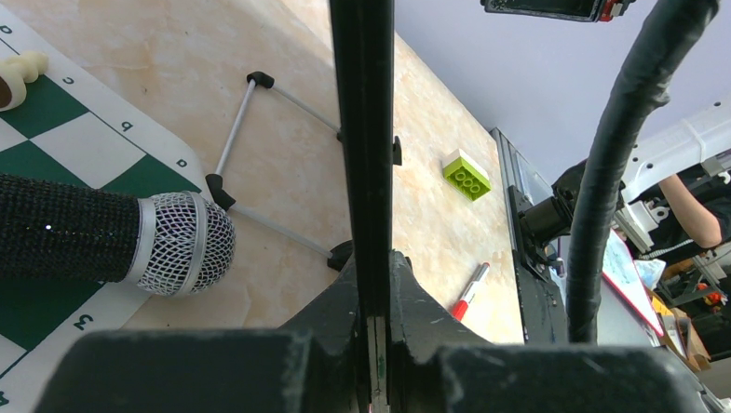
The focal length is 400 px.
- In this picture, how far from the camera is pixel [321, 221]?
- 32.1 centimetres.
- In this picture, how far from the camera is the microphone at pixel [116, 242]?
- 16.6 centimetres.
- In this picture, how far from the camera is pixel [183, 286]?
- 18.1 centimetres.
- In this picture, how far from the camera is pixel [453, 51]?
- 79.6 centimetres.
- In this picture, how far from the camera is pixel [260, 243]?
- 26.7 centimetres.
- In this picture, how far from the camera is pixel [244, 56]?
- 36.3 centimetres.
